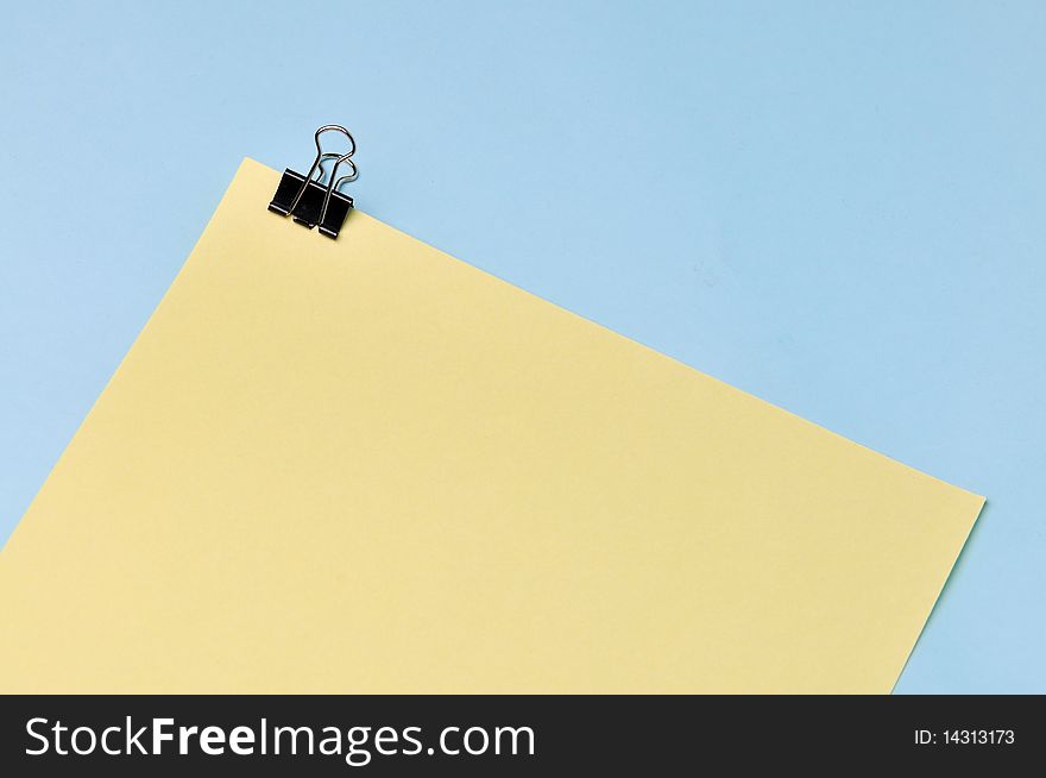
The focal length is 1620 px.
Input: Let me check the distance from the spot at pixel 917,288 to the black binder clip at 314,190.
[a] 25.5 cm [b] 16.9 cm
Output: [b]
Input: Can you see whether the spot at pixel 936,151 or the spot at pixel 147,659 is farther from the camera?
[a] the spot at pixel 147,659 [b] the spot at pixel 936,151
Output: [b]
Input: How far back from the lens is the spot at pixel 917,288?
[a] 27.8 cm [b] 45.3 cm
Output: [b]
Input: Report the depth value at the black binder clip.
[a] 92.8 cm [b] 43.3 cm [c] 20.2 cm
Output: [b]
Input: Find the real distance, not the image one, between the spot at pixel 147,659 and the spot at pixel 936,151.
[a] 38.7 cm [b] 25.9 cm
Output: [b]
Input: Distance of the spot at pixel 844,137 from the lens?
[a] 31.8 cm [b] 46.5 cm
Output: [b]
